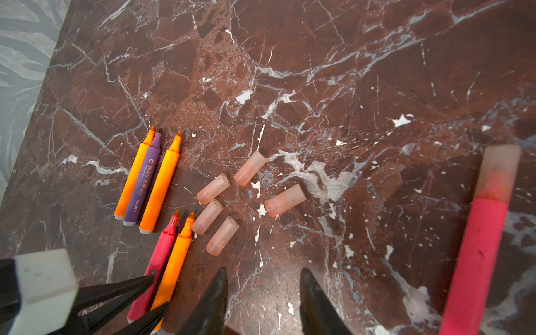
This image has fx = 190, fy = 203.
To grab the pinkish pen cap @ (213, 210), should the gripper head left or right in the camera's view?
Left.
A hand sweeping in sideways from the right side of the frame would come level with which one first, the purple pen @ (131, 217) or the pinkish pen cap @ (213, 210)?
The pinkish pen cap.
Panning which way, left or right, would bring the pink pen @ (164, 243) through the centre of the view before it exits?
Left.
